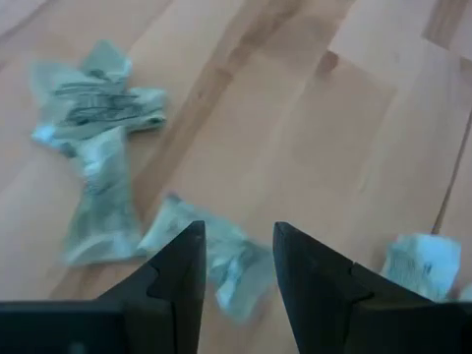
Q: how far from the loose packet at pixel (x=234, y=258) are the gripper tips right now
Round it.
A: Something like 2 centimetres.
